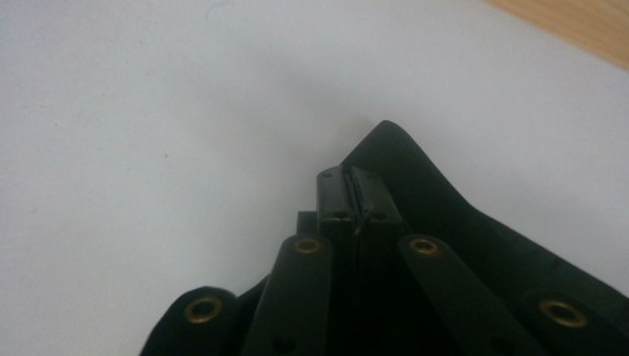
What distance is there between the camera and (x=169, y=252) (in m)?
0.12

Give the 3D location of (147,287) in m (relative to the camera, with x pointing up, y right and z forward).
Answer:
(-0.039, -0.059, 0.113)

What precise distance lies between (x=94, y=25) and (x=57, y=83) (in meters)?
0.04

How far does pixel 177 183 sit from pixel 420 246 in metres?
0.10

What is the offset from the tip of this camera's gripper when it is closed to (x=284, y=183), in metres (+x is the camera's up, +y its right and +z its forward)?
(0.004, -0.021, 0.016)

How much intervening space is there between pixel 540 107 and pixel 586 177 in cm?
3.5

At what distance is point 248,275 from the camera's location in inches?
4.53

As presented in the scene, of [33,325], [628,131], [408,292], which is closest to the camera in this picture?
[408,292]

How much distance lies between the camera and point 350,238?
0.259 ft

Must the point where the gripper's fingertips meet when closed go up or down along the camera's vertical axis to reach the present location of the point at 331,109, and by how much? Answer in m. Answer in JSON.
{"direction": "up", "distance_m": 0.037}

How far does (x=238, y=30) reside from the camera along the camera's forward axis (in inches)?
6.27

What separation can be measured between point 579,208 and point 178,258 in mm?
154

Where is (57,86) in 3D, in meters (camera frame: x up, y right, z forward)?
(0.041, -0.117, 0.146)

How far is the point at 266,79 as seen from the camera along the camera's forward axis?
0.15 meters

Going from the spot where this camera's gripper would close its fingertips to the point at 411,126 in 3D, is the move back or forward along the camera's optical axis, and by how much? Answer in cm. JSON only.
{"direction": "forward", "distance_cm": 2.7}

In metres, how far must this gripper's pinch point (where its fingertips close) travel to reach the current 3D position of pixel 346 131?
0.04

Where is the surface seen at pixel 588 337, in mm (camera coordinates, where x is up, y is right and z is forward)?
(-26, 44, 52)

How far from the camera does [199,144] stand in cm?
13.5

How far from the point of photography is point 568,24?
7.47 inches

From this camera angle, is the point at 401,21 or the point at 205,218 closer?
the point at 205,218

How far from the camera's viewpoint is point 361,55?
0.505 ft

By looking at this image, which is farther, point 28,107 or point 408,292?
point 28,107

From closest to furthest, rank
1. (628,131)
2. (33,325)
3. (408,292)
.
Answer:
(408,292)
(33,325)
(628,131)

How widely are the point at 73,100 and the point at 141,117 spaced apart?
0.03 meters

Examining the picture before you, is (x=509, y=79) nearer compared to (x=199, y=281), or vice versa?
(x=199, y=281)

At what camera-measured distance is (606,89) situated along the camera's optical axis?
14.7 centimetres

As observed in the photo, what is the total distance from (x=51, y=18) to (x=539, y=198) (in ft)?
0.79
